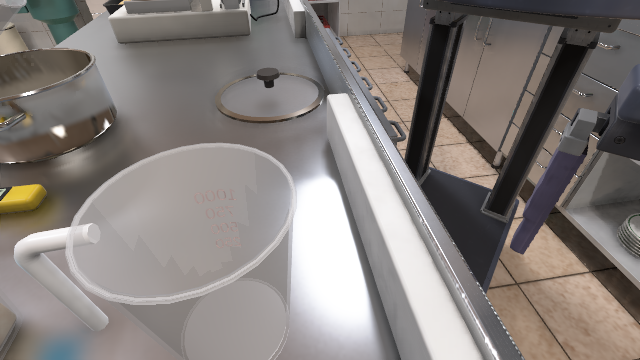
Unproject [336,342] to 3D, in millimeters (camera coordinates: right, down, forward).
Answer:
(14, 136, 269)

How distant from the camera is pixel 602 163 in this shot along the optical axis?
4.043 feet

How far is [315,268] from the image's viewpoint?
324 millimetres

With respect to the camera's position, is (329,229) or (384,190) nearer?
(384,190)

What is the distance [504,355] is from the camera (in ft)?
0.60

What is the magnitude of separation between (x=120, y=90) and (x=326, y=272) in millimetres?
595

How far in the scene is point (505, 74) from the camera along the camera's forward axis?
1621mm

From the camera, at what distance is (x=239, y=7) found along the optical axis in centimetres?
87.3

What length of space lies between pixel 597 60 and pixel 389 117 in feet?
4.22

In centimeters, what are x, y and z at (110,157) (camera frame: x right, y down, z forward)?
(-31.0, -3.3, 47.6)

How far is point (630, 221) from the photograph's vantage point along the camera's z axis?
48.54 inches

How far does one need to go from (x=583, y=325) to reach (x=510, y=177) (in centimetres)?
61.9

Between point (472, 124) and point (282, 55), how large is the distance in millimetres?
1533

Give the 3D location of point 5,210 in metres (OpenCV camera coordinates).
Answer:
(-0.374, 0.036, 0.383)

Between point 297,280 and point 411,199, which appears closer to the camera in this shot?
point 411,199

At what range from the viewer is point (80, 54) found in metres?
0.54

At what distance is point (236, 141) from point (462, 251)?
3.039 ft

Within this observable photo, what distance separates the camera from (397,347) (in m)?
0.26

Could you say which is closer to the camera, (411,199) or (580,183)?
(411,199)

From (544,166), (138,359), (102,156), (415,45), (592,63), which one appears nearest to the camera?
(138,359)

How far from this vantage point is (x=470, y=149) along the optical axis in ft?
6.64

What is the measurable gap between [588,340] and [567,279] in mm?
252

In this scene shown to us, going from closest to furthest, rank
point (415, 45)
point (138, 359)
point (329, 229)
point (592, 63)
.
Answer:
point (138, 359) < point (329, 229) < point (592, 63) < point (415, 45)
